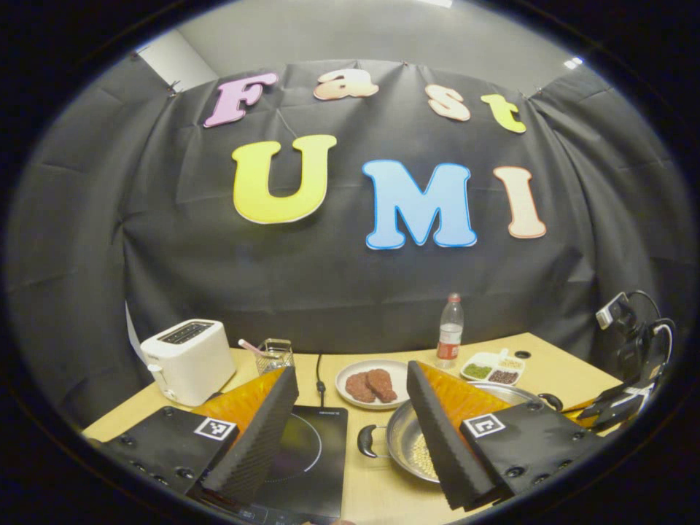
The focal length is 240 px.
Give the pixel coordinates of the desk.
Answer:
(383, 496)

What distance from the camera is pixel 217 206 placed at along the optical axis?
664mm

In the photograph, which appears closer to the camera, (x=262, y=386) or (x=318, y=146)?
(x=262, y=386)

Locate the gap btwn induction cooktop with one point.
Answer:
(307, 460)

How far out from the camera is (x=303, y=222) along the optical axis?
69.3 cm

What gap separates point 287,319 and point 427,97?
3.780ft

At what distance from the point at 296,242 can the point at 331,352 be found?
41.4 cm

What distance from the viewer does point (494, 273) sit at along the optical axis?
0.689 m

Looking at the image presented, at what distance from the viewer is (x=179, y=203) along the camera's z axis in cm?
65.5

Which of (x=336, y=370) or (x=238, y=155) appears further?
(x=238, y=155)

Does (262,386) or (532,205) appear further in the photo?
(532,205)

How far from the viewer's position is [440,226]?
704 millimetres

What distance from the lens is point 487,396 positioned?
0.283 ft

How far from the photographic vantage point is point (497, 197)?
0.707 metres

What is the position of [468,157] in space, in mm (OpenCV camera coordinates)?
(451, -453, 722)

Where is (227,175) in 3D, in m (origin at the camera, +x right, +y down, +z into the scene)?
(-0.417, -0.342, 0.670)

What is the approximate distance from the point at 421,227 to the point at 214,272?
689 millimetres

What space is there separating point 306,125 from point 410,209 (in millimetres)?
518

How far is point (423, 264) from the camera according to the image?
27.56 inches
